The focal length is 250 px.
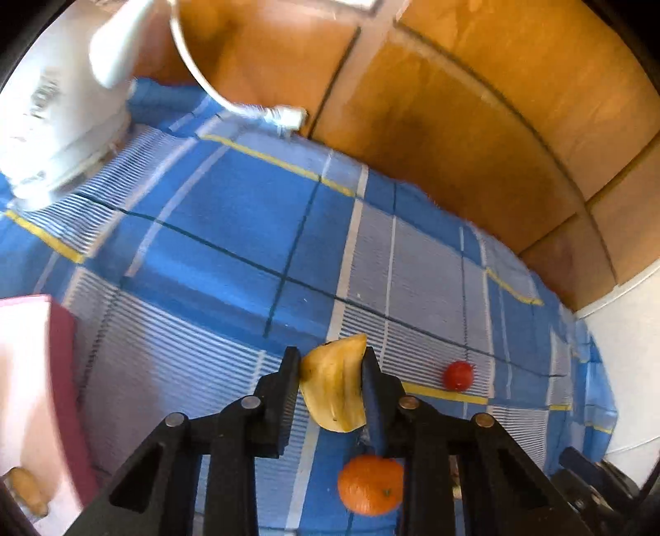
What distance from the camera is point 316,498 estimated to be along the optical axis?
111 millimetres

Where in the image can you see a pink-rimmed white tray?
(62, 371)

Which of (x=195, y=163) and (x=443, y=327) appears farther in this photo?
(x=443, y=327)

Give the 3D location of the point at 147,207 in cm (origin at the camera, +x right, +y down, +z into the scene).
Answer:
(-12.9, -5.7, 14.1)

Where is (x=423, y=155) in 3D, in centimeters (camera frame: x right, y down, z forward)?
(11.3, -15.8, 25.7)

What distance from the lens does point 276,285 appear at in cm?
16.0

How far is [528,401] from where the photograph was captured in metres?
0.22

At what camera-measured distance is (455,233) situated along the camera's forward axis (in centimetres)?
26.7

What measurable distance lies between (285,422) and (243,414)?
0.57 inches

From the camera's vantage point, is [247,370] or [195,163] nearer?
[247,370]

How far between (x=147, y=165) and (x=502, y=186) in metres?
0.40

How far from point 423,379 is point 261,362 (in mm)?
120

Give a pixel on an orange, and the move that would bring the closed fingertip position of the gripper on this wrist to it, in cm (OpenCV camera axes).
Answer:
(370, 485), offset (2.2, 6.6, -3.2)

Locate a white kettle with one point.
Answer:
[54, 116]

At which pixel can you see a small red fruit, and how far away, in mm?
[458, 375], 169 mm

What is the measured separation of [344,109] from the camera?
229 mm

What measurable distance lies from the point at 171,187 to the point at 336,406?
0.18 metres

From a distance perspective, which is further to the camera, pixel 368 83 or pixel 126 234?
pixel 368 83

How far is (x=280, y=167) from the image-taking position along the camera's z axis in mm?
207

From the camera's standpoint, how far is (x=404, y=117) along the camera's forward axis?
0.22 m

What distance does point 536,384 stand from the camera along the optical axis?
0.24m
